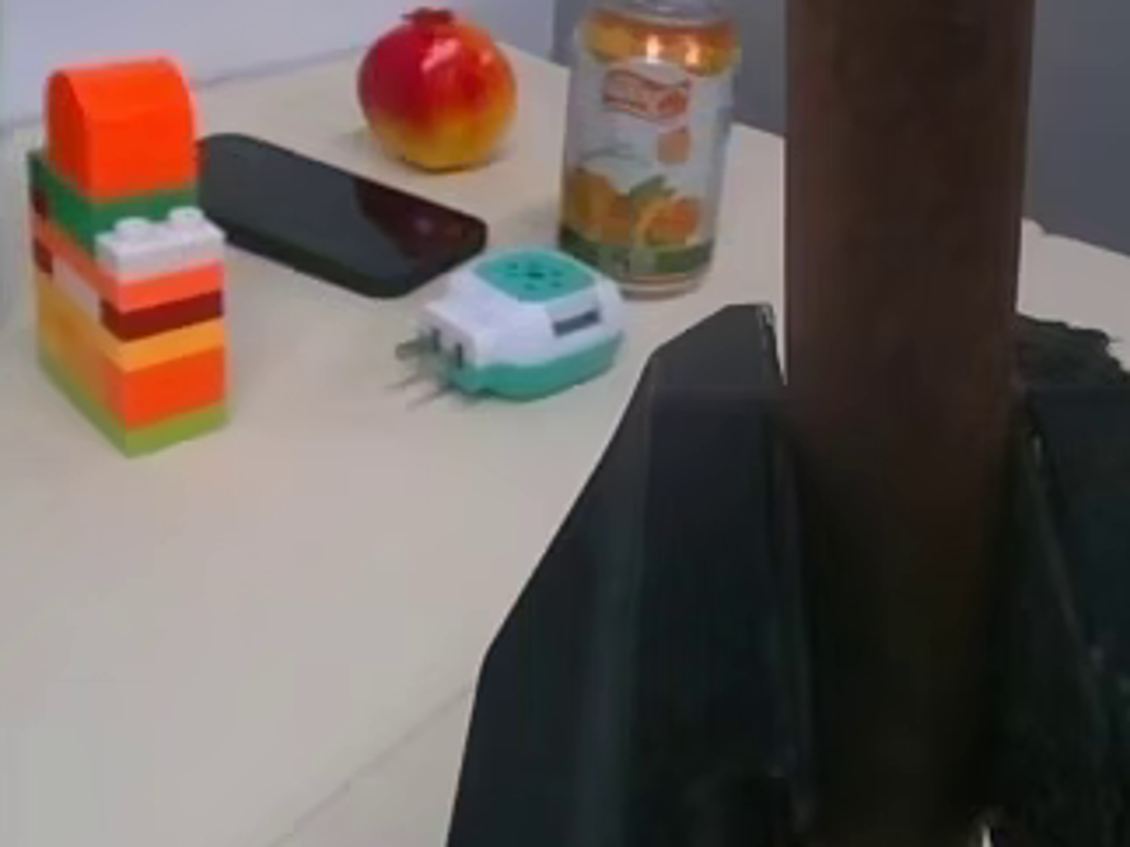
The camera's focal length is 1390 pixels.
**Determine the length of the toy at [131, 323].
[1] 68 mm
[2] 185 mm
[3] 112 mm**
3

